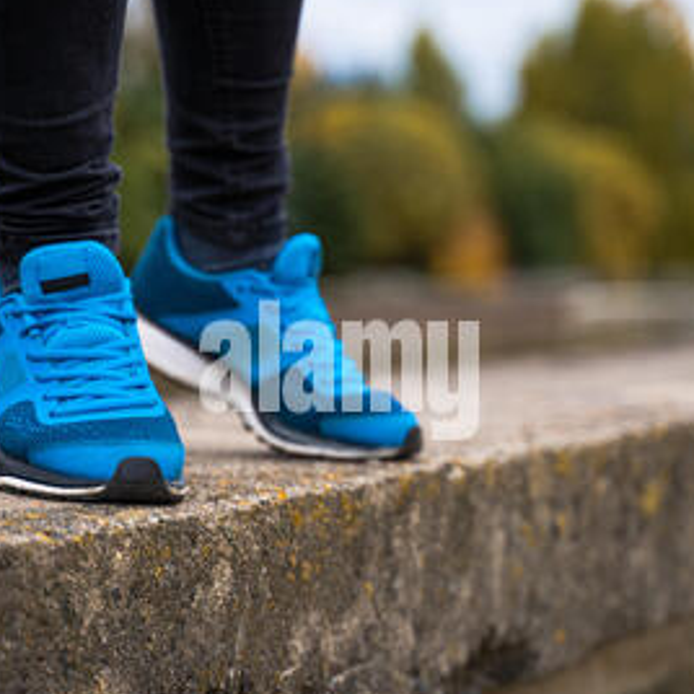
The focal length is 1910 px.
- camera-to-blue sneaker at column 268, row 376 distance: 44.9in
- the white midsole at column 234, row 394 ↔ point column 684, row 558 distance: 14.2in
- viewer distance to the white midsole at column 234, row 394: 45.7in
